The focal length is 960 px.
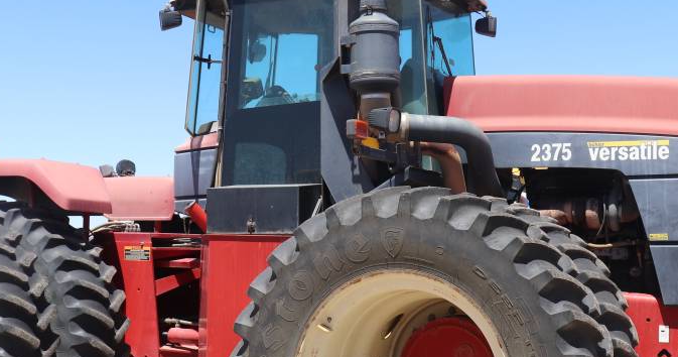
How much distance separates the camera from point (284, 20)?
5.87 m

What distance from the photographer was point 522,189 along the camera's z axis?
5.30 metres

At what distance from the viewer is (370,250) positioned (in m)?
4.48

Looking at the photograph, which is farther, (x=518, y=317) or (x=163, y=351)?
(x=163, y=351)

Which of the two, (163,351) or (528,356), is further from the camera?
(163,351)

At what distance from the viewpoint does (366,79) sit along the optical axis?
494cm

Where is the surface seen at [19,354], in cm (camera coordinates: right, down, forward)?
(-180, 99, 551)

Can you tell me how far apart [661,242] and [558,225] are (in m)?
0.56

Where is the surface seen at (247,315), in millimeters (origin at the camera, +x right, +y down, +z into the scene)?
(-457, 683, 4837)

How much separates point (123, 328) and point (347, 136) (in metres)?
1.84

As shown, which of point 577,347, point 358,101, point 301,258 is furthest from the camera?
point 358,101

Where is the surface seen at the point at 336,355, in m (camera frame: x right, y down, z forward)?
(-0.01, 0.88, 4.80)

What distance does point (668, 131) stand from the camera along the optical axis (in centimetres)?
496

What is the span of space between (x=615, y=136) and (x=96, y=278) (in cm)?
317

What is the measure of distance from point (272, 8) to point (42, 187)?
1887 mm

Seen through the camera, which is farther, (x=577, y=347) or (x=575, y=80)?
(x=575, y=80)

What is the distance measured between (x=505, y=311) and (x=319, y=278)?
0.95 m

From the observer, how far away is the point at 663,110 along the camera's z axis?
5030mm

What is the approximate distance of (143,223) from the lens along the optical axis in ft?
23.2

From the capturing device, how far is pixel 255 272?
554cm

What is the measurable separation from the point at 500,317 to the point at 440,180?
136 centimetres

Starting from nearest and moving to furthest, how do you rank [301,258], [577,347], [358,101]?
[577,347]
[301,258]
[358,101]

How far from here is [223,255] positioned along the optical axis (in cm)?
565
